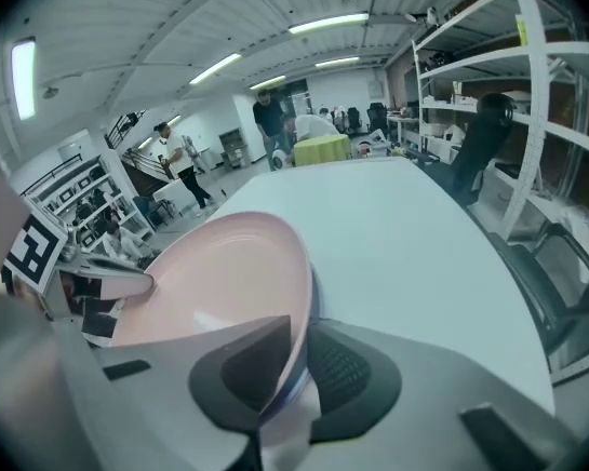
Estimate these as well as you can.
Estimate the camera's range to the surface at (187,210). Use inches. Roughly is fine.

126

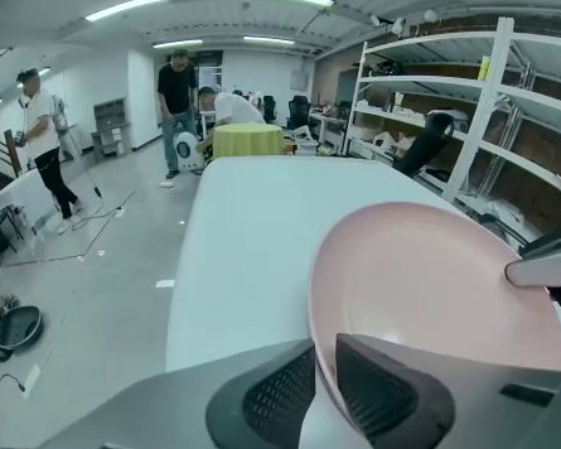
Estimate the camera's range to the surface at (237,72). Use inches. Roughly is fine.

206

